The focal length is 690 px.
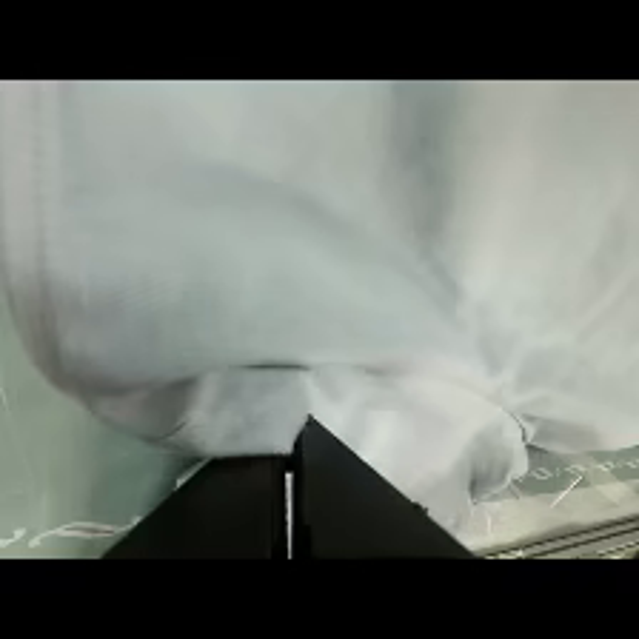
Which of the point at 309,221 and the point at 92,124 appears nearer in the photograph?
the point at 92,124

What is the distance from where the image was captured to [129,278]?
0.469 ft

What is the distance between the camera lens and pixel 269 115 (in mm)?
138

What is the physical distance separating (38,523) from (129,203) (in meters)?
0.11

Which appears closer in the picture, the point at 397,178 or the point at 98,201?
the point at 98,201

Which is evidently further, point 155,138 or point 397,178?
point 397,178

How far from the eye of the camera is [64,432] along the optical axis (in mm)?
176

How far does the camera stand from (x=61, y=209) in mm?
129

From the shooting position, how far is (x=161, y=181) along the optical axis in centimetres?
13.5

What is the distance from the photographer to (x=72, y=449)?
18.2 centimetres

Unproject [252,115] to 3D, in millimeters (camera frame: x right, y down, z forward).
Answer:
(-9, -43, 136)

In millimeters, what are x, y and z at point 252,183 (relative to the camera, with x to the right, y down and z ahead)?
(-10, -31, 147)

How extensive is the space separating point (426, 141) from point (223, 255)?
0.06 m

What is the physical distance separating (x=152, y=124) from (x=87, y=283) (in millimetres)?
35

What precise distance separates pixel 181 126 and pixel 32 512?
0.398 feet

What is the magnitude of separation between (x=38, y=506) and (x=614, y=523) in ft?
1.44

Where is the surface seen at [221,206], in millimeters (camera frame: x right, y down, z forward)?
(-16, -26, 145)

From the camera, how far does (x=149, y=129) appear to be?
127 millimetres

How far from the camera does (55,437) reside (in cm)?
17.7

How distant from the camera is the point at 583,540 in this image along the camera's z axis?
0.48 metres
